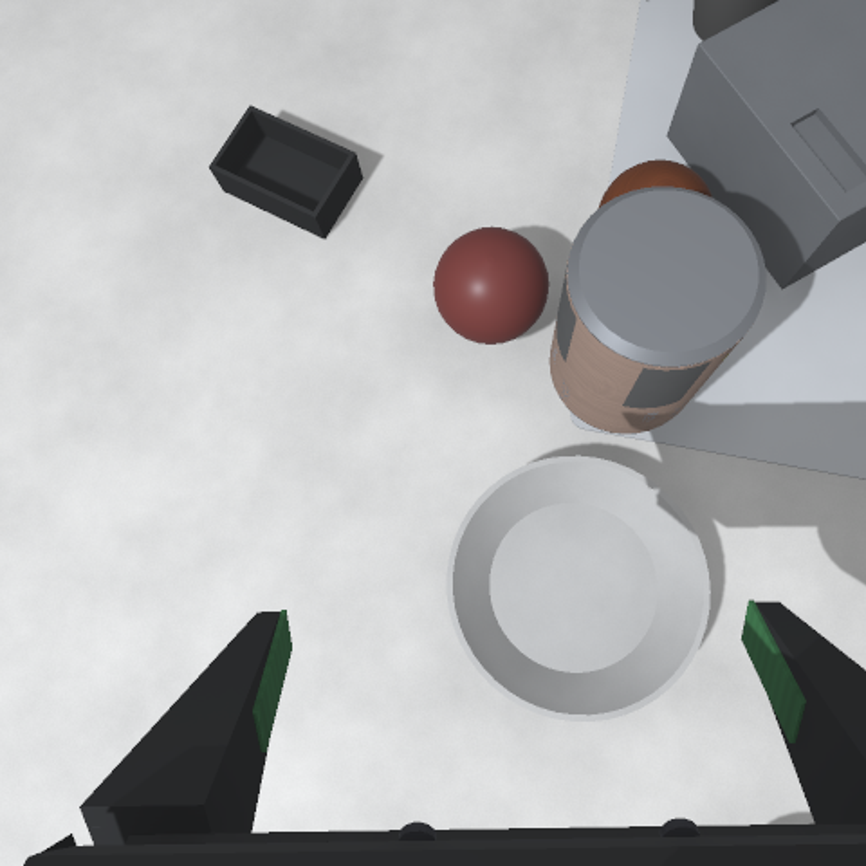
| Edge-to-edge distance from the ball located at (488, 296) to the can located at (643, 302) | 0.9 centimeters |
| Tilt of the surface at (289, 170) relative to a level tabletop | 0 deg |
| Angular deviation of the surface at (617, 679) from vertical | 43 deg |
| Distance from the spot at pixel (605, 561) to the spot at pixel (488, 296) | 13.6 centimeters |
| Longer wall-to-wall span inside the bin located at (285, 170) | 6.2 centimeters |
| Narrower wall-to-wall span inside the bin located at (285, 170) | 3.7 centimeters |
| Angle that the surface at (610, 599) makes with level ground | 0 deg |
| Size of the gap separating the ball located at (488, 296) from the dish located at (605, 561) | 6.1 centimeters |
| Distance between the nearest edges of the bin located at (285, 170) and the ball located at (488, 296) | 7.2 centimeters |
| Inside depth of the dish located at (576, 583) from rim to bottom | 1.8 centimeters |
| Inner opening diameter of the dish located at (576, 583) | 11.2 centimeters |
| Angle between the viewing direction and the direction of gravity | 15 deg |
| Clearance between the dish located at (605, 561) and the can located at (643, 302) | 1.9 centimeters |
